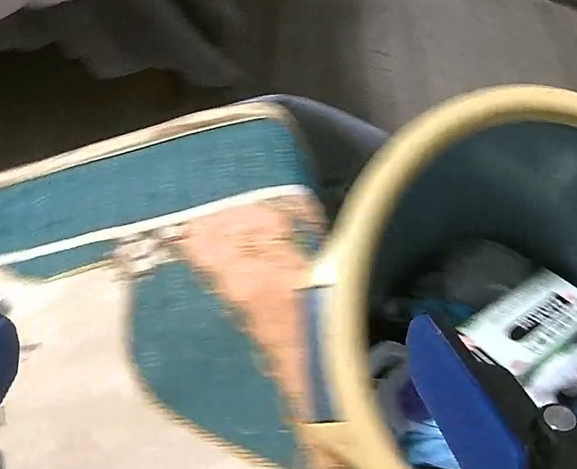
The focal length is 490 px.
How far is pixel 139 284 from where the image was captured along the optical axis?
27.1cm

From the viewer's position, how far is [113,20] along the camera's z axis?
42.3 cm

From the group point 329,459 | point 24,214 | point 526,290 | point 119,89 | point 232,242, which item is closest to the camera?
point 329,459

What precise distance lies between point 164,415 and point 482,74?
22.05 inches

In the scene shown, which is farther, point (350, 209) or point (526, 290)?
point (526, 290)

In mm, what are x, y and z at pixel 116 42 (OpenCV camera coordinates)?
(-174, -197, 448)

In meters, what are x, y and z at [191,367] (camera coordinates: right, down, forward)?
(-0.050, 0.072, 0.251)

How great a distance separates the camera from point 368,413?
0.204 m

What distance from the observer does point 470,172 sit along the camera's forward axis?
29.2 centimetres

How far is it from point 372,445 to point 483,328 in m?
0.196

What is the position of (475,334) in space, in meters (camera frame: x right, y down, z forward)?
(0.147, 0.079, 0.353)

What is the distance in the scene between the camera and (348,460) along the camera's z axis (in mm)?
204

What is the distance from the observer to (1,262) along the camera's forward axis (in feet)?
0.942

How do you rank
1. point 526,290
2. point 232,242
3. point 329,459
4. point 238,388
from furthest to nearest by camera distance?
1. point 526,290
2. point 232,242
3. point 238,388
4. point 329,459

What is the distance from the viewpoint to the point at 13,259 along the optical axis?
287 millimetres

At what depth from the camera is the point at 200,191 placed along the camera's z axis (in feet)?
0.944

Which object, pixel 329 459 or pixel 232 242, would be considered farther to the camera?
pixel 232 242

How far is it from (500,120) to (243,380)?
0.205 meters

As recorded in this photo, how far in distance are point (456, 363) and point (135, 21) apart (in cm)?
45.2

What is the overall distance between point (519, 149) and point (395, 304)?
0.542ft

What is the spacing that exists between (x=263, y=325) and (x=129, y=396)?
3.32 inches

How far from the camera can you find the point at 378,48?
0.615m

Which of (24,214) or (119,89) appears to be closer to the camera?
(24,214)
